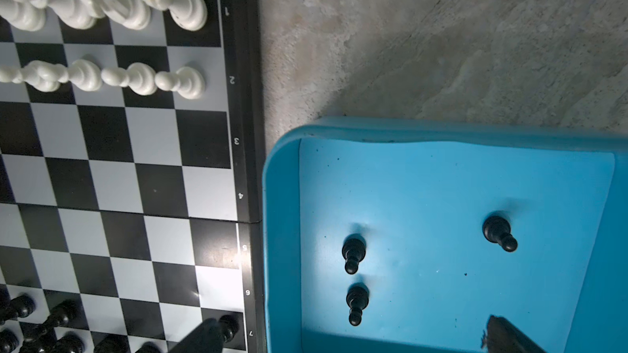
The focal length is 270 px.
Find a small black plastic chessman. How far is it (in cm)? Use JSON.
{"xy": [68, 348], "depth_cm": 20.4}
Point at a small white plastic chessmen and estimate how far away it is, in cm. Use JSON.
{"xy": [187, 6], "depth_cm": 13.1}
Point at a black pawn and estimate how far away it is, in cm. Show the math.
Location: (496, 227)
Opposite edges: (484, 222), (517, 242)
Apparent span = √((517 - 484)² + (242 - 222)²) = 39 px
Real span ≈ 2.1 cm
Depth = focal length × real span / apparent span = 270 × 2.1 / 39 = 14.5 cm
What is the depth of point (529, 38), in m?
0.14
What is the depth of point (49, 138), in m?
0.17
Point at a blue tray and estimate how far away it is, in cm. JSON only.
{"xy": [609, 204], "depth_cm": 15.5}
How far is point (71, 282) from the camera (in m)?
0.20
